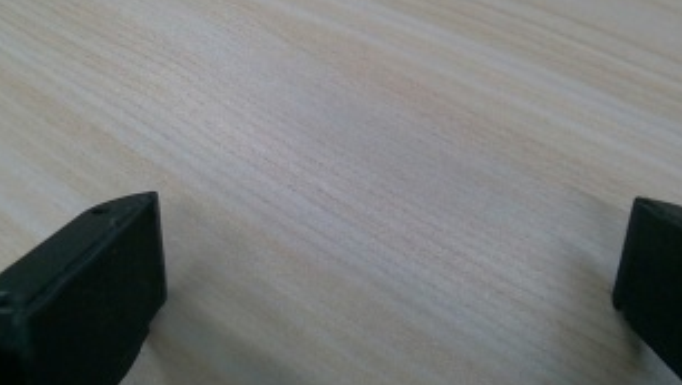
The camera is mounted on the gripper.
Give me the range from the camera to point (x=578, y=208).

11.0 centimetres.

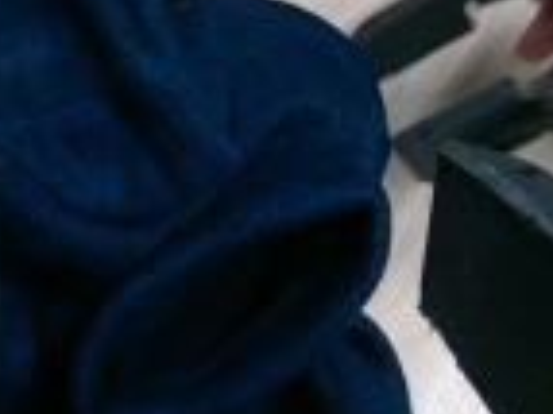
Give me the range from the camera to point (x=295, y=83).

23.9 centimetres.

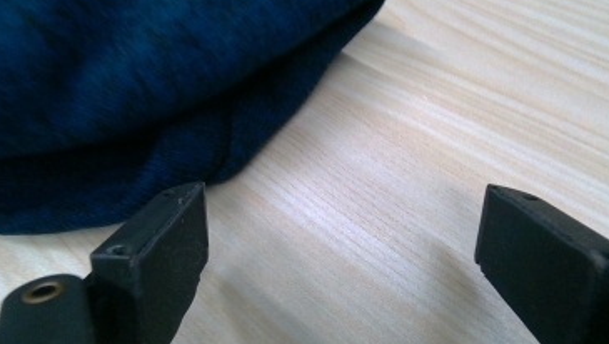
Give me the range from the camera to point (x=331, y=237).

11.9 centimetres.

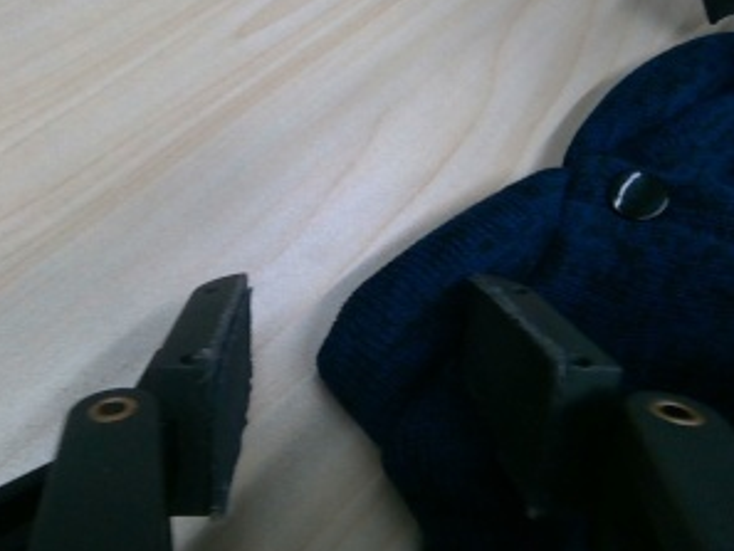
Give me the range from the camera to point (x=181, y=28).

15.0 centimetres.

